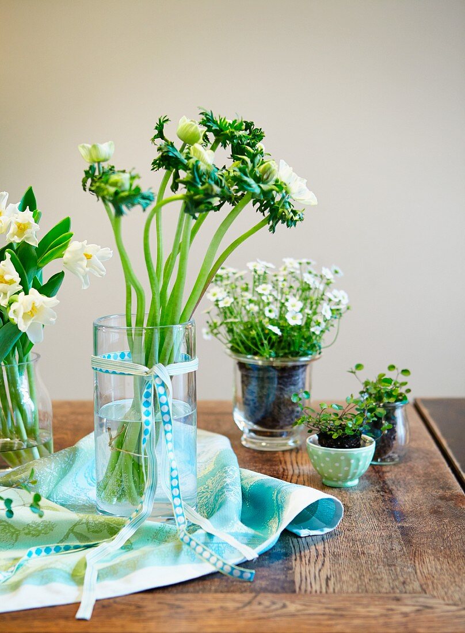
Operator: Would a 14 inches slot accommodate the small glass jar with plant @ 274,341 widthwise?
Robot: yes
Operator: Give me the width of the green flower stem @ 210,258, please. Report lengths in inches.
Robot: Close to 0.3 inches.
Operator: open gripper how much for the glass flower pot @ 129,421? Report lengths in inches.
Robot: Looks like 3.7 inches.
